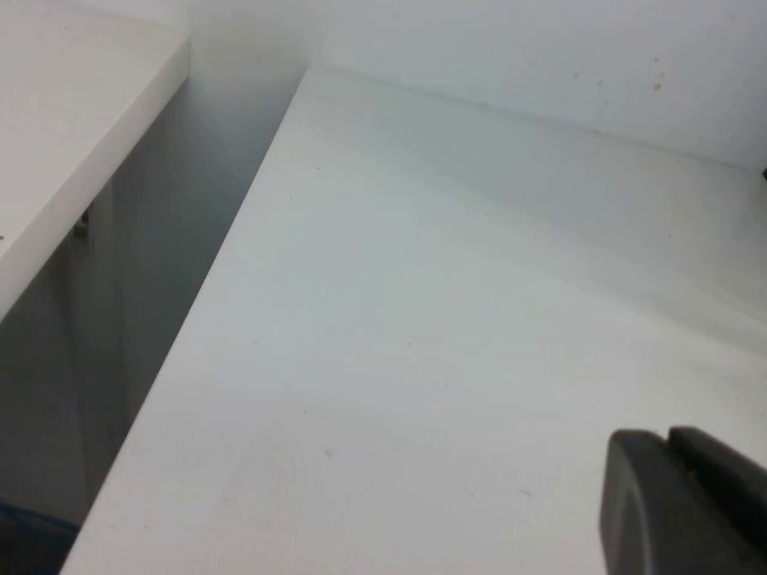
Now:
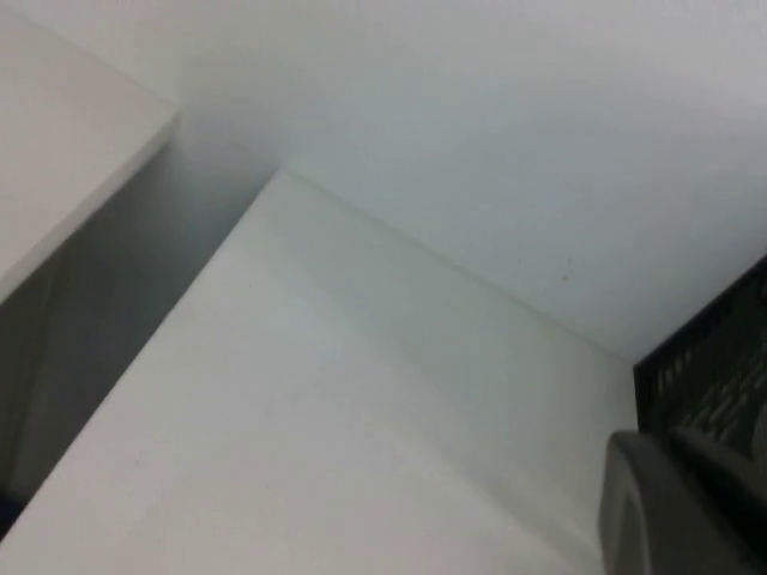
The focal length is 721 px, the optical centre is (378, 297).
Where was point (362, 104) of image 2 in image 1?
out of view
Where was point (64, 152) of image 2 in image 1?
[80, 88]
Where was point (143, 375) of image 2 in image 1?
[228, 262]
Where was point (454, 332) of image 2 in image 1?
[551, 174]
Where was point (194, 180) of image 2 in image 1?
[224, 113]
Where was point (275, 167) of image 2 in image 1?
[303, 66]
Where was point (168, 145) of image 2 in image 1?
[187, 79]
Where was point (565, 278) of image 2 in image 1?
[656, 88]
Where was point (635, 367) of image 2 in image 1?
[763, 172]
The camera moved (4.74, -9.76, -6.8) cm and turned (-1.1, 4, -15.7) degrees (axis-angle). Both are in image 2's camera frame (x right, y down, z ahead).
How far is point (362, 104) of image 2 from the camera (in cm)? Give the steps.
Match in image 1: out of view, so can't triangulate
Estimated depth ≈ 59.5 cm
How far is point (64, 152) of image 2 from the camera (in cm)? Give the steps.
Match in image 1: (80, 88)
Lens distortion: small
With the camera's turn undone = (80, 88) rotated by (1.1, -4, 15.7) degrees = (91, -16)
Parallax in y = -16 - 152 = -168 px
Pixels from centre = -16 - 297 = -313 px
Depth = (focal length × move down - pixels from centre × move ahead) / parallax = (721 × (-9.76) - (-313) × (-6.8)) / (-168) = (-7036.96 - 2128.4) / (-168) = -9165.36 / (-168) = 54.6 cm
